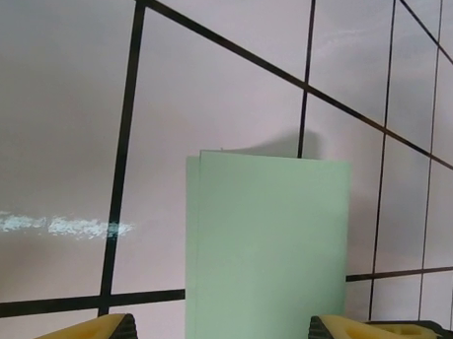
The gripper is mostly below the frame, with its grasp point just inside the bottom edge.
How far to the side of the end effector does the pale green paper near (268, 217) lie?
2.2 cm right
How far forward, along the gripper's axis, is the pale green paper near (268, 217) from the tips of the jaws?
8.7 cm
